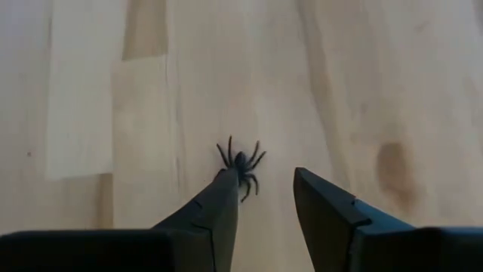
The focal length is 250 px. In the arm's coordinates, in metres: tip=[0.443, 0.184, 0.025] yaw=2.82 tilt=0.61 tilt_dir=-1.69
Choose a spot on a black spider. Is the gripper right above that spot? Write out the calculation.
Black spider: pixel (244, 166)
Spot straight below the gripper: (272, 181)
Offset right in the image ≈ -0.015 m
Offset up in the image ≈ 0.008 m
Image right, in the arm's axes = (cos(yaw), sin(yaw)) = (cos(2.82), sin(2.82)) = (-0.949, 0.316)
Image up, in the arm's axes = (-sin(yaw), cos(yaw)) = (-0.316, -0.949)
Move = offset right × image right + offset up × image up = -0.015 × (-0.949, 0.316) + 0.008 × (-0.316, -0.949) = (0.012, -0.012) m
Target = tip + move = (0.443, 0.184) + (0.012, -0.012) = (0.455, 0.172) m
Length of the move = √(0.012² + (-0.012)²) = 0.017 m
Lined up (within 0.02 m)? 0.017 < 0.02, so yes
